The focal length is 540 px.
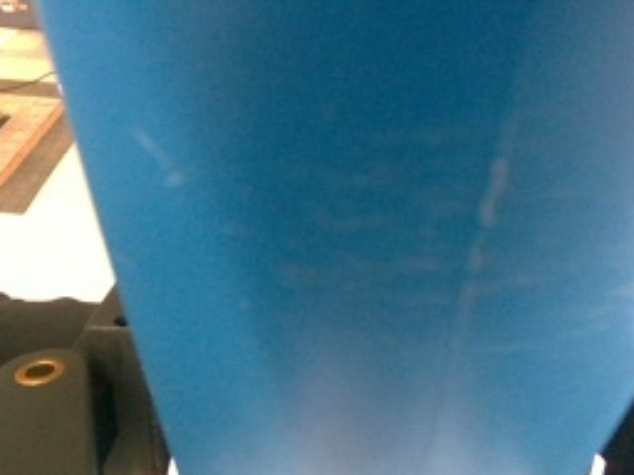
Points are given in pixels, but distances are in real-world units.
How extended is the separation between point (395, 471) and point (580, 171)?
39 millimetres

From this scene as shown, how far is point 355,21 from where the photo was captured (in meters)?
0.032

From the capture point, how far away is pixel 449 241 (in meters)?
0.042

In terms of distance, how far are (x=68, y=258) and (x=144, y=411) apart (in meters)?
1.275

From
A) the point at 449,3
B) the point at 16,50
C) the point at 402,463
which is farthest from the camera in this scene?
the point at 16,50

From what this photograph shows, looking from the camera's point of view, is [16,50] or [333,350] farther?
[16,50]

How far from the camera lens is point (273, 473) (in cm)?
6.2

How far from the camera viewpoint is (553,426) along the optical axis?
0.063 meters

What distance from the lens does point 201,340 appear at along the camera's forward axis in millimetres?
50

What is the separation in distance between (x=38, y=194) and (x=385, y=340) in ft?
5.120

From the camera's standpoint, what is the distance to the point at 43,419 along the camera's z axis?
6.4 centimetres

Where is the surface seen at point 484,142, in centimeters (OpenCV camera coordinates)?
(1.1, -0.6, 3.8)

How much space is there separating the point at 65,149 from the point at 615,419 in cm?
171.6

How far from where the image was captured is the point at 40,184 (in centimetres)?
143.4

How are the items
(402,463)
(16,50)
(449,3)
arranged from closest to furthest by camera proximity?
(449,3)
(402,463)
(16,50)

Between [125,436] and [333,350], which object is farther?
[125,436]

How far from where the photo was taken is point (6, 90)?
1.800 meters

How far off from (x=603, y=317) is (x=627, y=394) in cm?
2.0

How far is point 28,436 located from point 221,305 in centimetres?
3.5

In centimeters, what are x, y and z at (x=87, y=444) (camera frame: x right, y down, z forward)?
(-2.7, 2.5, 6.1)

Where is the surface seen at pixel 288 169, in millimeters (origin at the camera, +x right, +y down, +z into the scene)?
(-2, -5, 38)

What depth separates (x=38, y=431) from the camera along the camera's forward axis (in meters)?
0.062
